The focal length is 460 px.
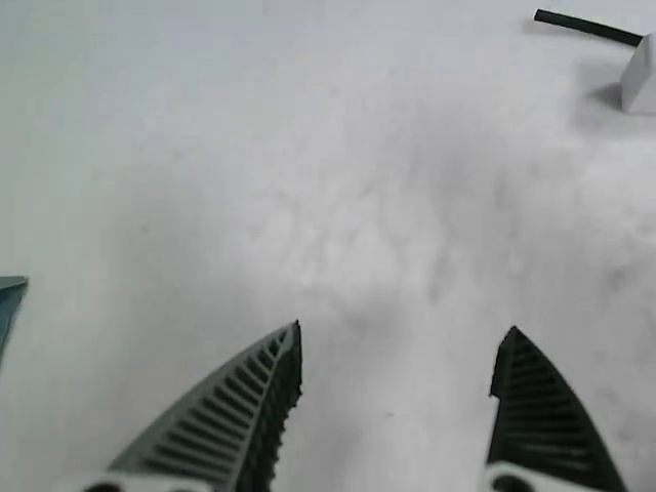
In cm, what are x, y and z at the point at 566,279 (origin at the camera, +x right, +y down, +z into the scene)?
(8.3, 1.3, 15.7)

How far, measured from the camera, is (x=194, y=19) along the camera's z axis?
0.710 feet

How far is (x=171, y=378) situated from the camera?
159 mm

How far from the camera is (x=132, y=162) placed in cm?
19.3

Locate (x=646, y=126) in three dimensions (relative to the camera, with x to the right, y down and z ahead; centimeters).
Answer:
(12.1, -4.2, 17.2)

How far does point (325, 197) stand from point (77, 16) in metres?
0.158

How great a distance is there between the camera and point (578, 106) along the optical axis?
17.8cm

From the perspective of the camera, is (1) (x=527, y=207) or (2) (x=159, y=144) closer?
(1) (x=527, y=207)

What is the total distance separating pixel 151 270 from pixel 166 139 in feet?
0.186

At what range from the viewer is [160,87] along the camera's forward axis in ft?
0.671

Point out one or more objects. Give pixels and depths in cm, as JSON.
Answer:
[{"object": "white block", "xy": [640, 77], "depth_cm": 16.6}]

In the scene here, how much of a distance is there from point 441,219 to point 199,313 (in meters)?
0.093

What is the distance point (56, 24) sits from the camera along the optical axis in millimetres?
226

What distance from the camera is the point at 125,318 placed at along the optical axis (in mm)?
169

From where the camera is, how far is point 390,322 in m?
0.158

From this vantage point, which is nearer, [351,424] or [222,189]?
[351,424]

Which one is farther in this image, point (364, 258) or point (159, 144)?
point (159, 144)
